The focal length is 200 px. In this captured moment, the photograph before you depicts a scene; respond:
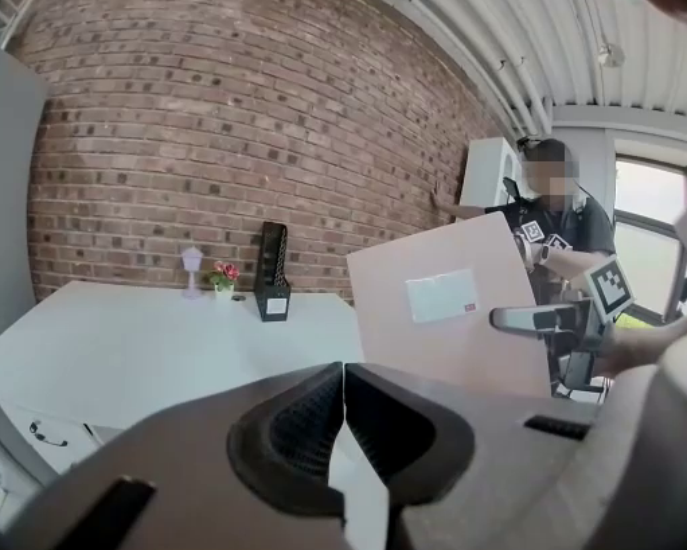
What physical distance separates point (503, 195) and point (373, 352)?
1.474 meters

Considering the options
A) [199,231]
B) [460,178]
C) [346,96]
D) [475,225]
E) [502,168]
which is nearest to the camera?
[475,225]

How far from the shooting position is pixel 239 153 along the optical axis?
2.088 feet

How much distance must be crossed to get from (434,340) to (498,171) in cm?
138.0

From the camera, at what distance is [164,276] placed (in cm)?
63.2

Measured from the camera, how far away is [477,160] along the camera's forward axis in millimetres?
1134

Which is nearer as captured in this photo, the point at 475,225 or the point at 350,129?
the point at 475,225

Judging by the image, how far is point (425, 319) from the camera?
10.02 inches

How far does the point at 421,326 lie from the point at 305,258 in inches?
28.75

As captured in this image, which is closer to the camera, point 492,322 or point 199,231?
point 492,322

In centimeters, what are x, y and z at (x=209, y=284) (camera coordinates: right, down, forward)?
(-54.5, 4.2, 73.2)

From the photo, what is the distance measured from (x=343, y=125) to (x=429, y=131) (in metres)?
0.620

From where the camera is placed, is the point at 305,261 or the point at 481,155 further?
the point at 481,155

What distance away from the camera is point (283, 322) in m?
0.668

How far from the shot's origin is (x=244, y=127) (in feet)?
1.988

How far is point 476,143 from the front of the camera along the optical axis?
1126 mm

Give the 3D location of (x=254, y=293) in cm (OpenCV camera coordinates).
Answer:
(-37.0, 8.1, 80.4)

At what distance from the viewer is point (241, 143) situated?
624 millimetres

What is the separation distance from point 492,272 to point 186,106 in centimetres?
98.7

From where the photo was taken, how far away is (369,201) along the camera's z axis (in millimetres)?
984

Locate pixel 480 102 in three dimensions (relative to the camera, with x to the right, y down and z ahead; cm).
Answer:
(118.2, -145.1, 120.5)

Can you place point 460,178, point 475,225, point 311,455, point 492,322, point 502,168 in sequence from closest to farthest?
point 311,455 → point 492,322 → point 475,225 → point 502,168 → point 460,178

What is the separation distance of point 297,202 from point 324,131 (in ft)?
1.112
